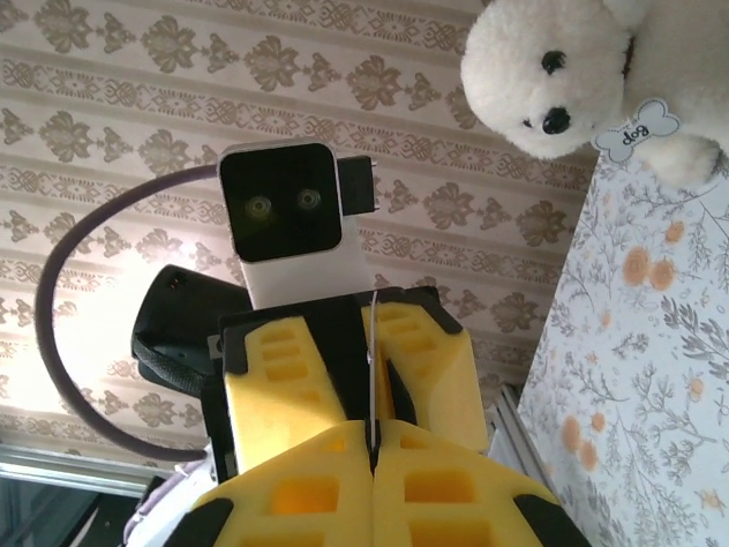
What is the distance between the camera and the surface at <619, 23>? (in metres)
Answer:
0.290 metres
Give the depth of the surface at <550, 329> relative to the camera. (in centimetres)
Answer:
59.7 centimetres
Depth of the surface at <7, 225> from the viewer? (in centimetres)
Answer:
65.7 centimetres
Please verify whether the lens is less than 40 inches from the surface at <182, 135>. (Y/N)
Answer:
Y
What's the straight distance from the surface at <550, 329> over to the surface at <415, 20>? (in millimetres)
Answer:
437 millimetres
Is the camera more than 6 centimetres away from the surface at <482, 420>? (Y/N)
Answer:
Y
